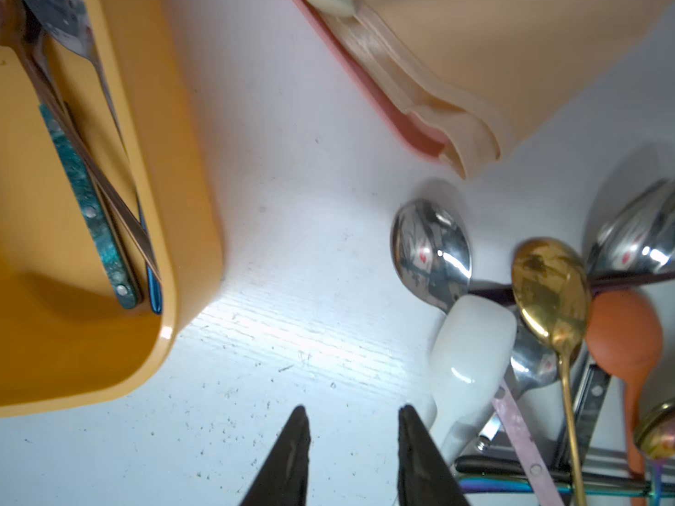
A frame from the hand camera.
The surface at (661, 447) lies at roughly 16 centimeters from the camera.
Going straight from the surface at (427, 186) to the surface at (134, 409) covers 24 centimeters.
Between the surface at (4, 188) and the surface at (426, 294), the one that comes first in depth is the surface at (426, 294).
